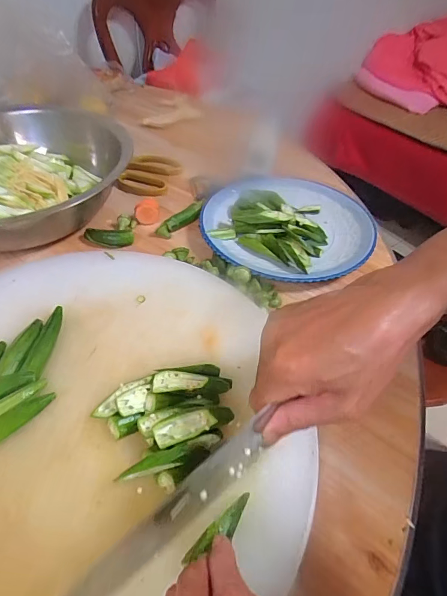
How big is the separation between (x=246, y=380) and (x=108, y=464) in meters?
0.137

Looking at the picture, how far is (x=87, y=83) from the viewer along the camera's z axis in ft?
2.200

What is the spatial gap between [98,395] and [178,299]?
0.135 meters

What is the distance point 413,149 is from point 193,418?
1.508 meters

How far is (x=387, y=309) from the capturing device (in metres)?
0.260

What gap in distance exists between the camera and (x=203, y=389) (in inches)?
13.33

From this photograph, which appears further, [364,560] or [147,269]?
[147,269]

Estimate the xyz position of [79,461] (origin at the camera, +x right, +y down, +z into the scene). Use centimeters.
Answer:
(-11.6, 13.1, 31.3)

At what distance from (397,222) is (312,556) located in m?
1.601

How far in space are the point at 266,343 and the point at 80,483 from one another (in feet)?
0.603

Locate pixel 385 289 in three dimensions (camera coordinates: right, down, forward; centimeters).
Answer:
(11.2, -0.6, 27.1)

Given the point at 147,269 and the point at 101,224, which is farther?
the point at 101,224

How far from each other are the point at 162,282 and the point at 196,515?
243 mm

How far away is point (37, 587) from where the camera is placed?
0.252 meters

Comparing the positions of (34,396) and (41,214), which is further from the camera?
(41,214)

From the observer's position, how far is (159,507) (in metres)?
0.292

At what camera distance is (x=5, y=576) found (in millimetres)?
253

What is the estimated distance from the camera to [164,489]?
0.985 feet

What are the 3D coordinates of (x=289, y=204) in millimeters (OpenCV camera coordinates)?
(98, -139, 578)

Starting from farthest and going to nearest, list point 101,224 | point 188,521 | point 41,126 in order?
1. point 41,126
2. point 101,224
3. point 188,521

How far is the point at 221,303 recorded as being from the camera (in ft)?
1.421

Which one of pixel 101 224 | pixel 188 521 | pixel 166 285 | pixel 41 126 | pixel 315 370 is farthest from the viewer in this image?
pixel 41 126

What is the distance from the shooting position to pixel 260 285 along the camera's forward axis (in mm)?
475
